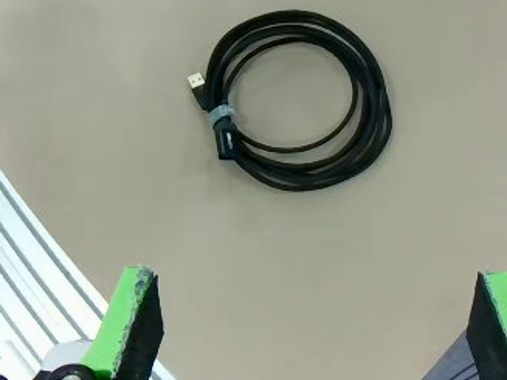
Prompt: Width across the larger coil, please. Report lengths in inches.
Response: Around 5.8 inches across.

